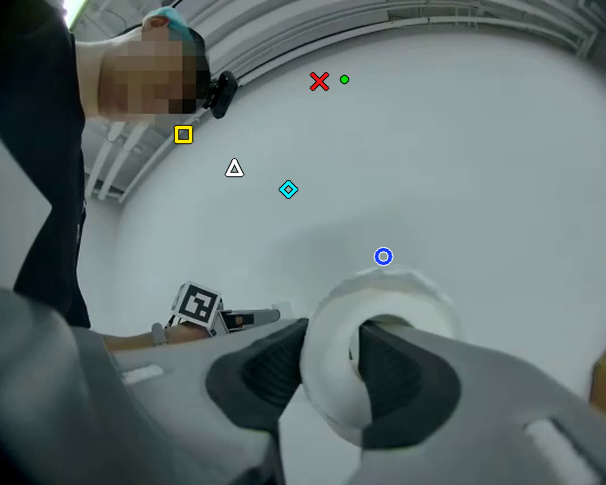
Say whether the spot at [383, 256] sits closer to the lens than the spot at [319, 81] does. Yes.
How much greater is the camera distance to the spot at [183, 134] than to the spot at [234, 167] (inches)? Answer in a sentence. Seen from the camera, the spot at [183, 134] lies further off than the spot at [234, 167] by about 19.2 inches.
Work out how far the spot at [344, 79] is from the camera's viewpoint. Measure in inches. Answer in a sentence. The spot at [344, 79] sits 25.1 inches from the camera.
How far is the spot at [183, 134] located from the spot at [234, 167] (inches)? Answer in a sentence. The spot at [234, 167] lies at a distance from the spot at [183, 134] of about 41.3 inches.
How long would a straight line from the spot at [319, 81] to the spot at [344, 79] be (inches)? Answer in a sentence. Measured in 3D, the distance from the spot at [319, 81] to the spot at [344, 79] is 5.5 inches.
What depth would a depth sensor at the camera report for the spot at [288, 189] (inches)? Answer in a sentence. Seen from the camera, the spot at [288, 189] lies at a depth of 22.0 inches.
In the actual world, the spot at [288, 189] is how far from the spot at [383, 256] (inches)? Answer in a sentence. Going straight from the spot at [288, 189] to the spot at [383, 256] covers 14.3 inches.
